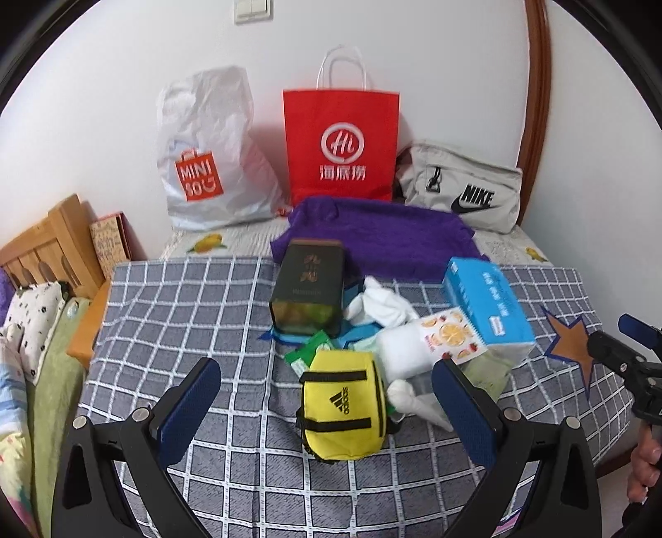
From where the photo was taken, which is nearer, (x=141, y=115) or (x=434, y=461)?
(x=434, y=461)

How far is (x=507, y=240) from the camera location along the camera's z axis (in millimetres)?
503

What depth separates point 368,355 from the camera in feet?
0.800

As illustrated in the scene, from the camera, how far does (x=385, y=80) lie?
0.445 meters

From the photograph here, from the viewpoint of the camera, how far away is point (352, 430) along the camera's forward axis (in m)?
0.197

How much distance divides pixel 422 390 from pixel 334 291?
0.484 ft

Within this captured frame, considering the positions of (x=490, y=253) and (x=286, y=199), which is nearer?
(x=490, y=253)

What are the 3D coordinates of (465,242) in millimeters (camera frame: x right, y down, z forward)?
(261, -85, 422)

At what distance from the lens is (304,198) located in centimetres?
53.8

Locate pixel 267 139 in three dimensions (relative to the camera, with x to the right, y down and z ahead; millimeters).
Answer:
(-146, -361, 531)

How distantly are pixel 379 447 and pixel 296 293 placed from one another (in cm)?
17.8

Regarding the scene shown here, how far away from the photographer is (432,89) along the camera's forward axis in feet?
1.491

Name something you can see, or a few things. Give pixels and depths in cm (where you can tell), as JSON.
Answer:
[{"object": "checked cloth", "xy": [198, 314], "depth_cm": 32.5}, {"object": "fruit-print pack", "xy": [450, 337], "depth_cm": 23.4}, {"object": "wooden headboard", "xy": [45, 244]}, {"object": "white Miniso bag", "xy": [206, 157], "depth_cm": 36.6}, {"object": "red paper bag", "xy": [341, 145], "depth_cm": 45.1}, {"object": "dark tin", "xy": [308, 289], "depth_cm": 27.9}]

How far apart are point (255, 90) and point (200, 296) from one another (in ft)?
1.593

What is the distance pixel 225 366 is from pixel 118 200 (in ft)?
2.308

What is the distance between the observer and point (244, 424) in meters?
0.218

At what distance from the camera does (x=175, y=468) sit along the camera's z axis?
0.570 ft

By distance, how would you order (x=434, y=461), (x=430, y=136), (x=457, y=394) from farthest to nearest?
(x=430, y=136) → (x=434, y=461) → (x=457, y=394)
